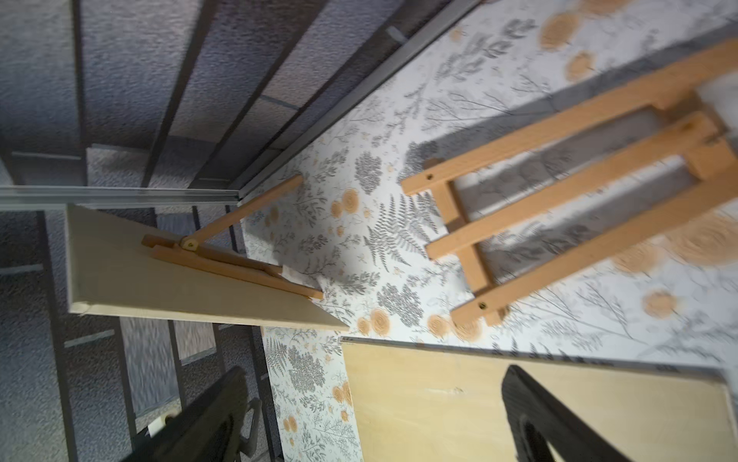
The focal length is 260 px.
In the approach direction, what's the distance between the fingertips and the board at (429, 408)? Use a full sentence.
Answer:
Measured along the approach axis, the fingertips are short of the board at (429, 408) by 16.3 cm.
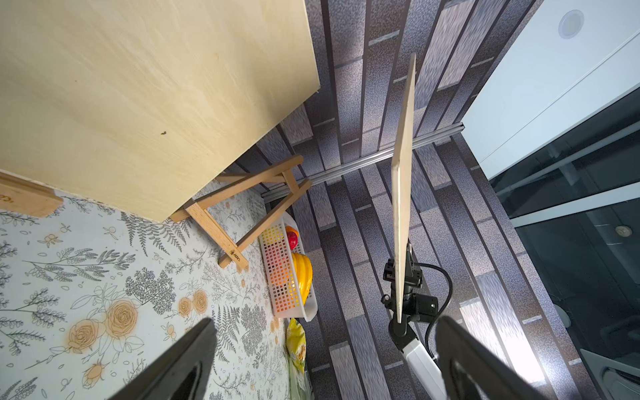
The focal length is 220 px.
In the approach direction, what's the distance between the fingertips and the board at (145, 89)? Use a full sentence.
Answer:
Measured along the approach axis, the fingertips are short of the board at (145, 89) by 15.3 cm.
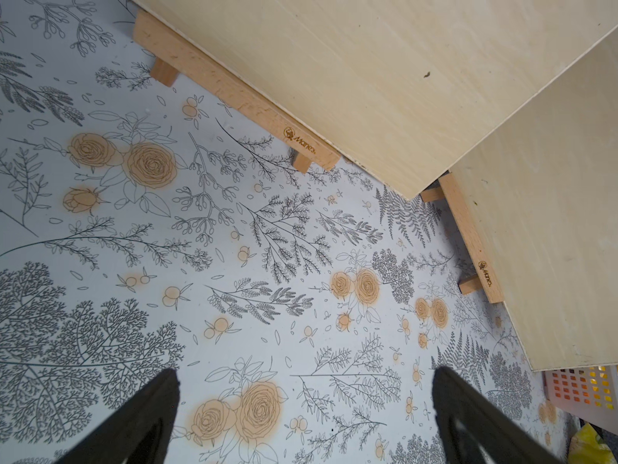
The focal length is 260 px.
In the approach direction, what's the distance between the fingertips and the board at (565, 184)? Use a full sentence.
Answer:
Measured along the approach axis, the fingertips are short of the board at (565, 184) by 25.3 cm.
